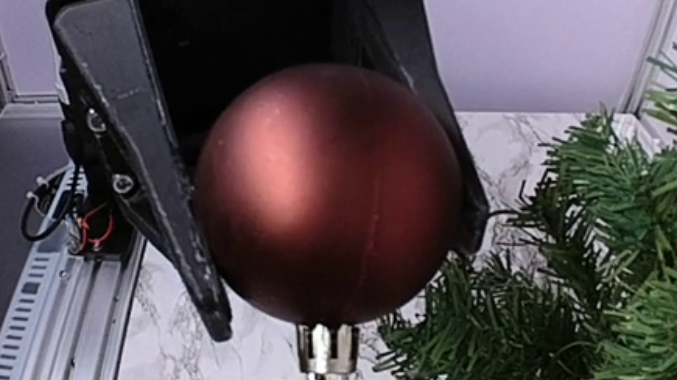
[request] Measure the width of the dark red ball seen at <329, 175> from the image.
1. 1.8 inches
2. 1.2 inches
[reply] 1
[request] Need depth of the dark red ball seen at <329, 175> from the camera.
1. 1.8 inches
2. 5.4 inches
3. 9.4 inches
4. 3.1 inches
[reply] 4
